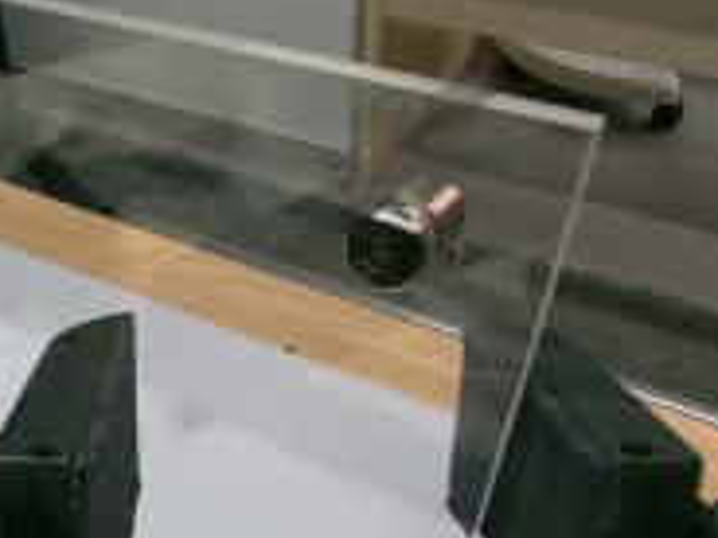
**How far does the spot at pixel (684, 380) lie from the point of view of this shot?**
126.5 cm

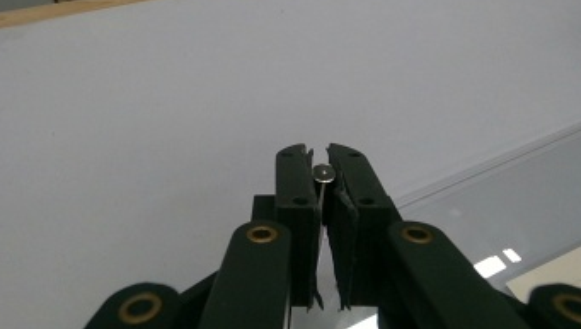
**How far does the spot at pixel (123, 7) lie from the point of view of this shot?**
27.3 cm

